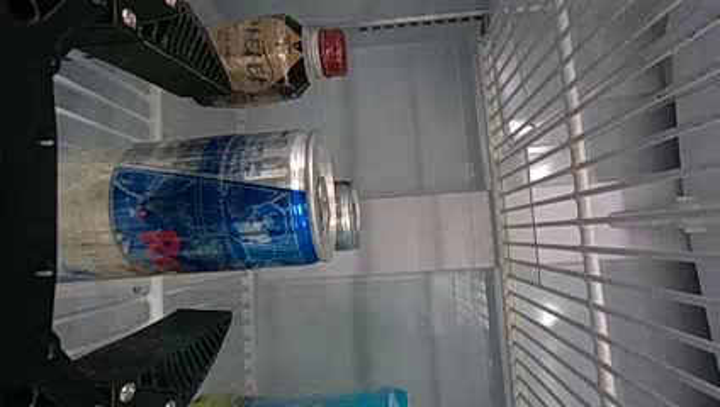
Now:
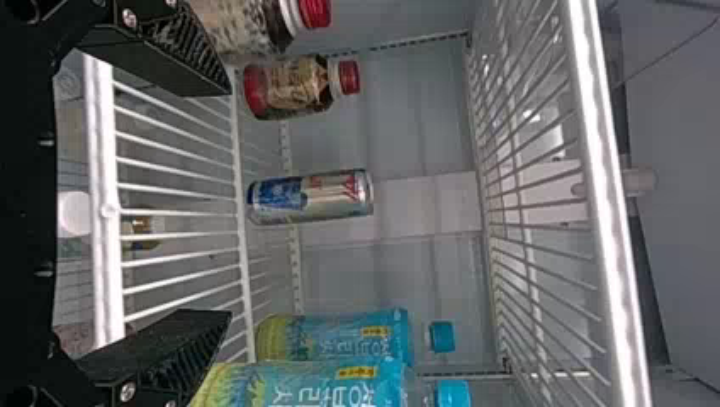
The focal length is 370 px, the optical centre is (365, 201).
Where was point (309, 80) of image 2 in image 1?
[275, 49]
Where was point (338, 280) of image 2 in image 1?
[305, 328]
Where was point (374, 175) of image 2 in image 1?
[359, 191]
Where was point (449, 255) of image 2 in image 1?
[450, 298]
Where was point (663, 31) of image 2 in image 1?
out of view
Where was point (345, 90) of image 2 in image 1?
[326, 70]
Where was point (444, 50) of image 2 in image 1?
[451, 39]
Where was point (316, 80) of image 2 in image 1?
[285, 50]
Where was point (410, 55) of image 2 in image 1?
[408, 42]
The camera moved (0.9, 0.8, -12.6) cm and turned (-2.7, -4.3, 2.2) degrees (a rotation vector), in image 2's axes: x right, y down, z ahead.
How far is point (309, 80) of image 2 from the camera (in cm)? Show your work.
Match in image 1: (275, 49)
Lens distortion: small
Without the rotation = (275, 49) rotated by (2.7, 4.3, -2.2) degrees = (296, 34)
Disparity in y = 34 - 80 = -46 px
Pixels from centre = 34 - 201 = -167 px
Depth = (focal length * move down - pixels from centre * move ahead) / disparity = (370 * 0.8 - (-167) * (-12.6)) / (-46) = (296 - 2104.2) / (-46) = -1808.2 / (-46) = 39.3 cm
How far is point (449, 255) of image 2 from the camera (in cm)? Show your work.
Match in image 1: (450, 298)
Lens distortion: small
Without the rotation = (450, 298) rotated by (2.7, 4.3, -2.2) degrees = (482, 277)
Disparity in x = 482 - 449 = 33 px
Pixels from centre = 482 - 365 = 117 px
Depth = (focal length * move right - pixels from centre * move ahead) / disparity = (370 * 0.9 - 117 * (-12.6)) / 33 = (333 - (-1474.2)) / 33 = 1807.2 / 33 = 54.8 cm
